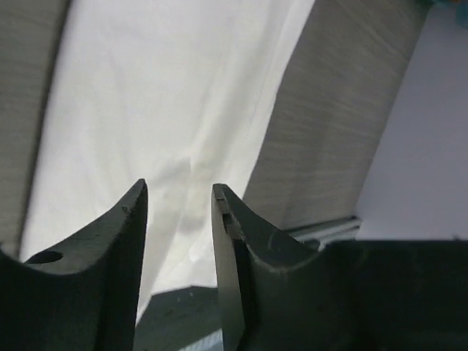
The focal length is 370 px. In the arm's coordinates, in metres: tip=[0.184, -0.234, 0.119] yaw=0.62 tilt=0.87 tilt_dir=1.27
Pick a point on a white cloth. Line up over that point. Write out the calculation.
White cloth: pixel (190, 12)
Spot straight below the gripper: (62, 128)
Gap right in the image ≈ 0.100 m
Gap up in the image ≈ 0.064 m
Image right, in the arm's axes = (cos(yaw), sin(yaw)) = (cos(0.62), sin(0.62)) = (0.814, 0.581)
Image up, in the arm's axes = (-sin(yaw), cos(yaw)) = (-0.581, 0.814)
Move = gap right · image right + gap up · image up = 0.100 · (0.814, 0.581) + 0.064 · (-0.581, 0.814) = (0.044, 0.110) m
Target = tip + move = (0.184, -0.234) + (0.044, 0.110) = (0.228, -0.124) m
Length of the move = √(0.044² + 0.110²) = 0.118 m
Lined up before the move (within 0.02 m)? 0.118 ≥ 0.02, so no
